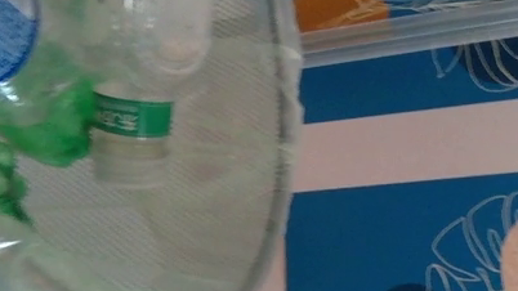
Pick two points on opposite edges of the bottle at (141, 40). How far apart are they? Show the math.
Actual span ~ 6.0 cm
Edges: (84, 37), (208, 44)
Span in pixels = sqrt((208 - 84)**2 + (44 - 37)**2) = 124 px
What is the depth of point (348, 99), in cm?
80.8
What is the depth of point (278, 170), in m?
0.287
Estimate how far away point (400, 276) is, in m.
0.741
